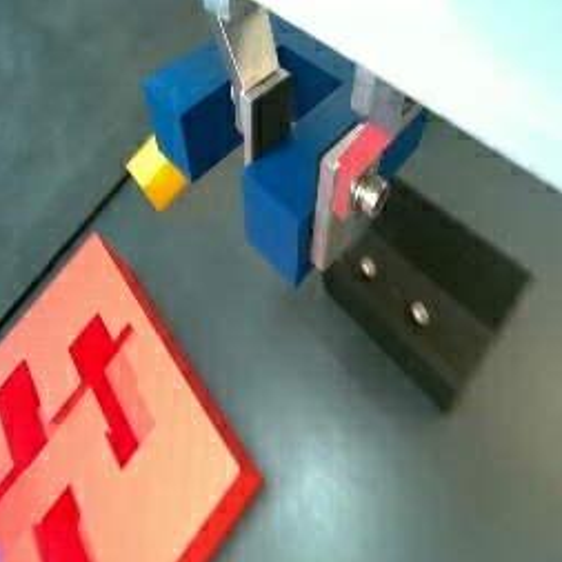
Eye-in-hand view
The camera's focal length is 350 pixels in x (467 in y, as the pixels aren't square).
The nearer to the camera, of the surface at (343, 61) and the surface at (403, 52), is the surface at (403, 52).
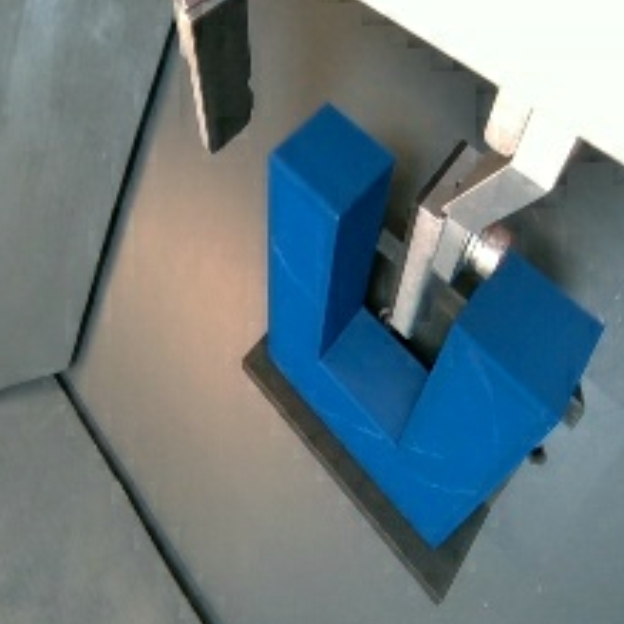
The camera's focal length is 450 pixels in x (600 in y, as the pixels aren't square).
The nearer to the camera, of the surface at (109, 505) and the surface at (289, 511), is the surface at (289, 511).
